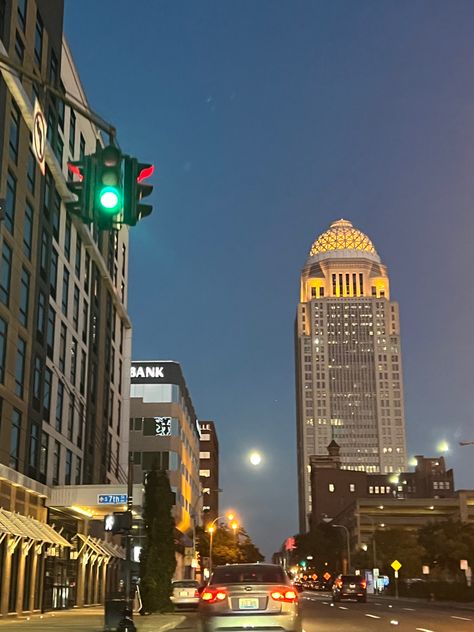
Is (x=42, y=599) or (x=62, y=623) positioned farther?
(x=42, y=599)

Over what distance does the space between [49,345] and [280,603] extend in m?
33.6

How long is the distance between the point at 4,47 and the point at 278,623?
31.1 metres

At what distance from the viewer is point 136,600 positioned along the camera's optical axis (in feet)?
138

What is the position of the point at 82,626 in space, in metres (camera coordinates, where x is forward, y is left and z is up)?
(27.16, 4.95, -9.94)

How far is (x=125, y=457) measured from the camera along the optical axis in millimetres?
73188

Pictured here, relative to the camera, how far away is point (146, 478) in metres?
41.1

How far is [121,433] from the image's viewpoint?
7169 cm

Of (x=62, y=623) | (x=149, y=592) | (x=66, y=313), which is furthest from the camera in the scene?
(x=66, y=313)

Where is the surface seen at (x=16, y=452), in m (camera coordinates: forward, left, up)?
(39.62, 10.30, -6.37)

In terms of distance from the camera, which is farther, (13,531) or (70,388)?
(70,388)

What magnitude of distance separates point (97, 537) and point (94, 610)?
11.5 meters

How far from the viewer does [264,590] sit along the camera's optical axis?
15.7 m

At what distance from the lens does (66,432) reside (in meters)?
51.1

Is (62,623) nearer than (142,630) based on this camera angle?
No

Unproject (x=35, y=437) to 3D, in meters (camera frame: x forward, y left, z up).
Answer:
(43.06, 10.23, -6.17)

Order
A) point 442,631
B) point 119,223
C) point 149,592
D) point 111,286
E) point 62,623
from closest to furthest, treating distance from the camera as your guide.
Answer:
point 119,223 < point 442,631 < point 62,623 < point 149,592 < point 111,286

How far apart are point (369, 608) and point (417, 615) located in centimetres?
820

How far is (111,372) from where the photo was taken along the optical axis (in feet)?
221

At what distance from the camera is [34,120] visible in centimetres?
4056

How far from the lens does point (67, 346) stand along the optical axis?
51344 millimetres

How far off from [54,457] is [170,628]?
22059 millimetres

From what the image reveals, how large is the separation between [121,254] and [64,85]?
22.3 meters
